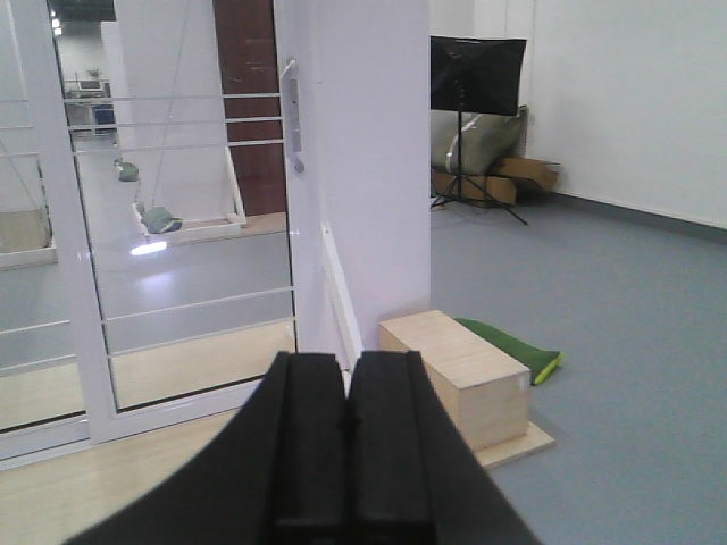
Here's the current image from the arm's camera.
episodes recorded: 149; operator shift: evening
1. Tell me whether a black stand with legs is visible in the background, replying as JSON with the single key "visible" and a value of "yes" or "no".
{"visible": "yes"}
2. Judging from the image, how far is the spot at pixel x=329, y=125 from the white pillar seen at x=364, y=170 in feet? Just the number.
0.6
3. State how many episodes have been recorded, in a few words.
149 episodes
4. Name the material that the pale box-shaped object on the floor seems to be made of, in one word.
Wood
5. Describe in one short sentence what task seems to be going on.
The gripper seems to be moving through an indoor space near a glass door, without holding anything.
